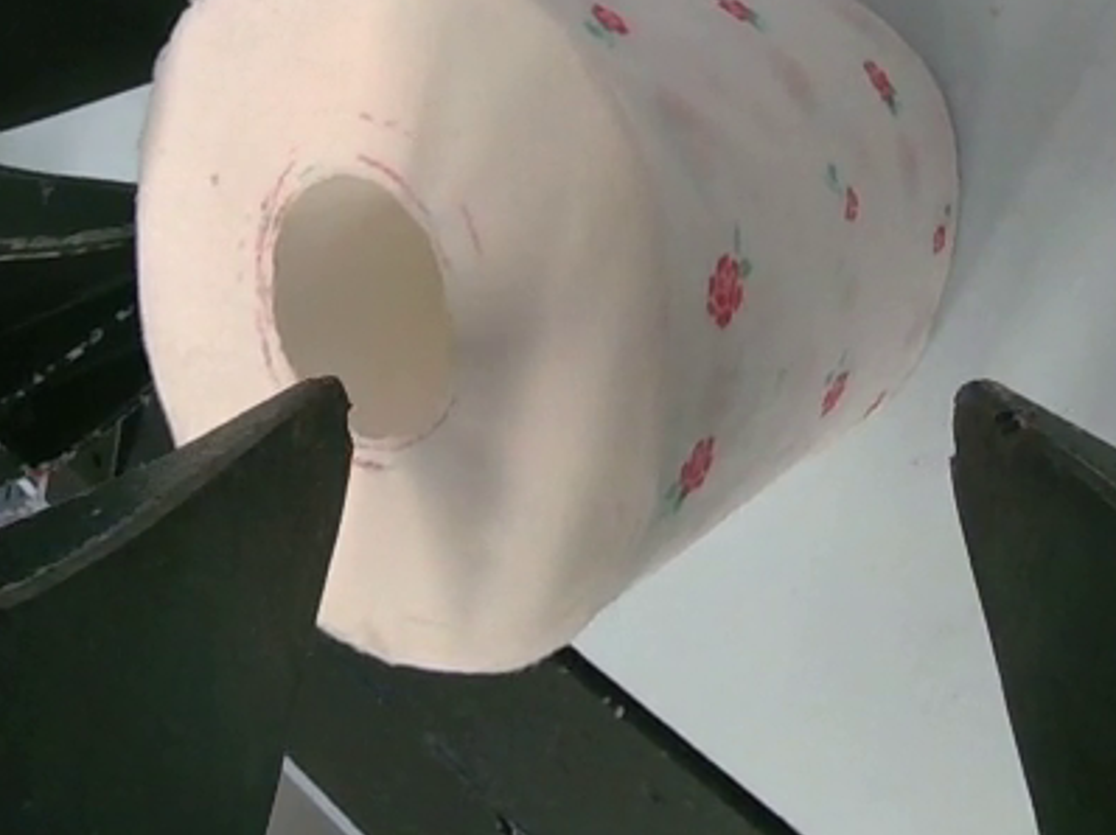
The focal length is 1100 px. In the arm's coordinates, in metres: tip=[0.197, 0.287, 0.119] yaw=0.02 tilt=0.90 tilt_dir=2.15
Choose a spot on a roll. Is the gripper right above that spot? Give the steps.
Roll: at (601, 214)
Going straight down, the gripper lands at: (645, 400)
Gap right in the picture ≈ 0.004 m
Gap up in the picture ≈ 0.027 m
Picture right, in the arm's axes = (cos(yaw), sin(yaw)) = (cos(0.02), sin(0.02)) = (1.000, 0.020)
Picture up, in the arm's axes = (-sin(yaw), cos(yaw)) = (-0.020, 1.000)
Move = gap right × picture right + gap up × picture up = 0.004 × (1.000, 0.020) + 0.027 × (-0.020, 1.000) = (0.003, 0.027) m
Target = tip + move = (0.197, 0.287) + (0.003, 0.027) = (0.200, 0.314) m
Distance to move = √(0.003² + 0.027²) = 0.027 m
Lined up (within 0.02 m)? 0.027 ≥ 0.02, so no
